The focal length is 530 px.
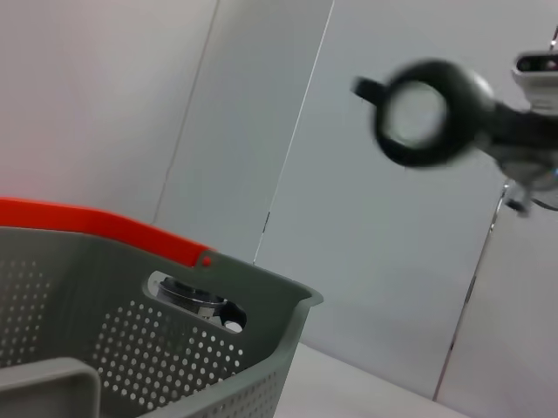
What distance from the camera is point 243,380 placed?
0.302 meters

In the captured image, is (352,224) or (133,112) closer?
(133,112)

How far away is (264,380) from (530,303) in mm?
636

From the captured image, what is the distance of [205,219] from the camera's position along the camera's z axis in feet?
2.599

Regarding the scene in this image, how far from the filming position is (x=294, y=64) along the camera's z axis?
2.943 feet

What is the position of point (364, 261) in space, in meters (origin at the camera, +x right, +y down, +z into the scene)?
(0.161, 0.087, 0.938)

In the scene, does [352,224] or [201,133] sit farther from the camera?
[352,224]

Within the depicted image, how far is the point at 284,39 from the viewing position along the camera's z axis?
0.837 meters

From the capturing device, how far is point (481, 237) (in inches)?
34.17

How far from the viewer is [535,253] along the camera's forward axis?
2.751 ft

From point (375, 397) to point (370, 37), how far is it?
23.70 inches

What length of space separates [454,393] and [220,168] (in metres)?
0.529

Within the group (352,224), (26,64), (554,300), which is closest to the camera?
(26,64)

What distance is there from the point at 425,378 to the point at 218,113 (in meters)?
0.555

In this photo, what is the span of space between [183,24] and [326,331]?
1.944 ft

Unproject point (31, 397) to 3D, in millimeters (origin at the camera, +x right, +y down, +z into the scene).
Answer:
(-74, 57, 164)

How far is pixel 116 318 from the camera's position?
51.1 cm

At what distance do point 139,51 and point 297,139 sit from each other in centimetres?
46.6

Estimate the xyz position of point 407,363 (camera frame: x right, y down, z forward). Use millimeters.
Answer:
(227, 257, 907)

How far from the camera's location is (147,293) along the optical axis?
51.1 cm

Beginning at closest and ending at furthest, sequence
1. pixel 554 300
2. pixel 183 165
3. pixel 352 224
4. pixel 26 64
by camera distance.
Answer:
1. pixel 26 64
2. pixel 183 165
3. pixel 554 300
4. pixel 352 224

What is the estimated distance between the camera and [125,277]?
513 millimetres
